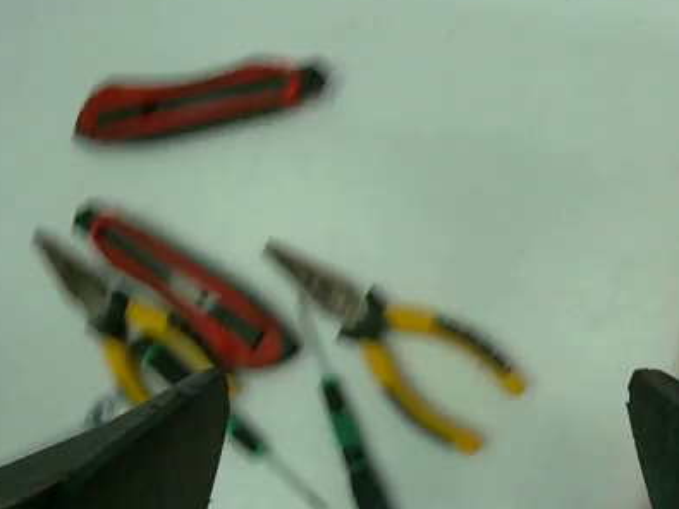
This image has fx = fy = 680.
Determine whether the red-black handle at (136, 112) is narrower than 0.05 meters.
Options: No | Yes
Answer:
Yes
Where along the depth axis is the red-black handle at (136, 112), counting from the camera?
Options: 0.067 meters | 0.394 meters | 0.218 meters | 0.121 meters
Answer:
0.394 meters
